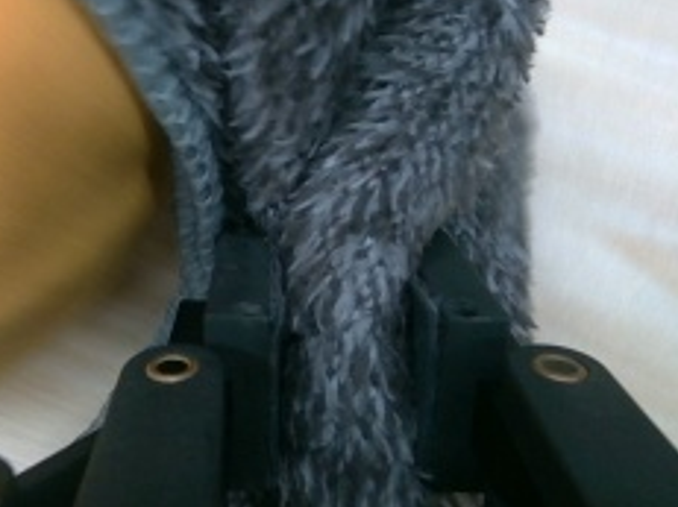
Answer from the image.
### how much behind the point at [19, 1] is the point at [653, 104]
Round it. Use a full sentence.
Behind the point at [19, 1], at a greater camera distance, sits the point at [653, 104], by 11 centimetres.

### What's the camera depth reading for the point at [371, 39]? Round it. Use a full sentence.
From the lens, the point at [371, 39] is about 9 centimetres away.

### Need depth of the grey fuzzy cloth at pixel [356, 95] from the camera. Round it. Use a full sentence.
Judging by eye, the grey fuzzy cloth at pixel [356, 95] is 9 centimetres from the camera.

